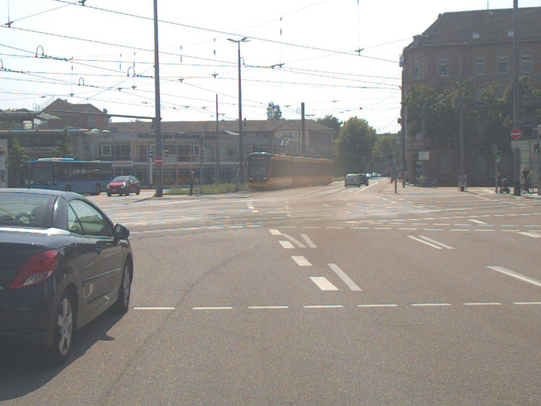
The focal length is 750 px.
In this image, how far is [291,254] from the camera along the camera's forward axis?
15.4 meters

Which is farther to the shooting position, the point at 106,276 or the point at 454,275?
the point at 454,275

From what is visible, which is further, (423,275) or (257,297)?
(423,275)

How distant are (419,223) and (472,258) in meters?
8.76

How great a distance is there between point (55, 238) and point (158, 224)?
58.8 feet

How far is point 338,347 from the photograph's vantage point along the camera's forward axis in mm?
7023

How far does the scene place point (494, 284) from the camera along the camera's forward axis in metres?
11.6

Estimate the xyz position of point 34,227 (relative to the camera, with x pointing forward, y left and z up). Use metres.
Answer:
(5.61, 1.78, -0.18)

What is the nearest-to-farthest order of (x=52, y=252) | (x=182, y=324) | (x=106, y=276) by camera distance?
(x=52, y=252)
(x=106, y=276)
(x=182, y=324)

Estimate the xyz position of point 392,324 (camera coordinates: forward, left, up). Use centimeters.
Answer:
(827, -131, -125)

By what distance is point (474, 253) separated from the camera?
52.6 feet

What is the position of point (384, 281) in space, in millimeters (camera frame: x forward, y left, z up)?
(11749, -1743, -1134)

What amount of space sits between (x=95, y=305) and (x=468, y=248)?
11342mm

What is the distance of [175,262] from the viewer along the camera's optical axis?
45.4ft

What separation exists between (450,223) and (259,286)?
14.0 m

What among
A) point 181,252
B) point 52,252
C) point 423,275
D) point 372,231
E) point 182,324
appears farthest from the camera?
point 372,231

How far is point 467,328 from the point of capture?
814 cm

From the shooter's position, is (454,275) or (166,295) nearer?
(166,295)

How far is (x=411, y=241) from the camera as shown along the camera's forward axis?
59.8ft

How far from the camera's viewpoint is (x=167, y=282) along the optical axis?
11.3 m

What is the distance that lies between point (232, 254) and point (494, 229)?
9812 millimetres

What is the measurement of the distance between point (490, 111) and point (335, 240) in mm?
65045

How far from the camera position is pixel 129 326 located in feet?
26.0
